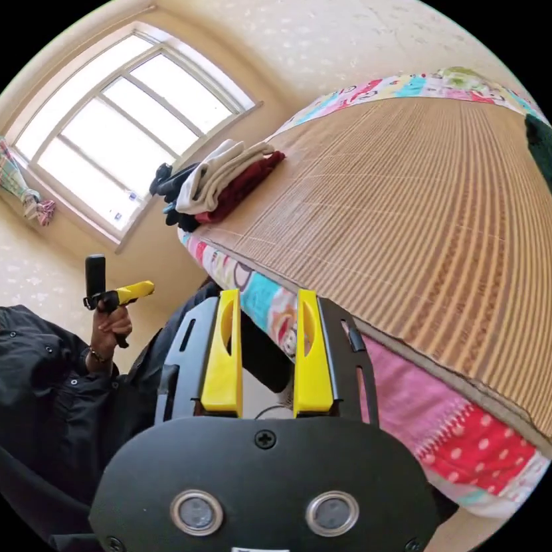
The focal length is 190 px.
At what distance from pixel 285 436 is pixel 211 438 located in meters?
0.022

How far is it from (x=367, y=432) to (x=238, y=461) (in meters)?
0.039

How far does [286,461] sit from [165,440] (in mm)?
36

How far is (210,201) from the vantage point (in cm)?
51.9

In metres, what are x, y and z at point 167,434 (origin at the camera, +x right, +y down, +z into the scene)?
(-0.032, 0.046, 0.036)

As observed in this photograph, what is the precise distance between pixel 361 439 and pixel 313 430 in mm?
16

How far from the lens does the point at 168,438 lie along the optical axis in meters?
0.036

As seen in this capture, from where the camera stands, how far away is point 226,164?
503 millimetres

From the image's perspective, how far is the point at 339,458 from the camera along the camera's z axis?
1.35 inches

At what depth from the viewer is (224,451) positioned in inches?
1.40

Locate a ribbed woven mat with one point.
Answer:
(410, 217)

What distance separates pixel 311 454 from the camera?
36mm

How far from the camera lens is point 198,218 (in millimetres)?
670

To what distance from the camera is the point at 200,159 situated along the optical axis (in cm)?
139.8

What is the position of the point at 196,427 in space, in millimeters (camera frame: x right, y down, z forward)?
(-23, 44, 40)
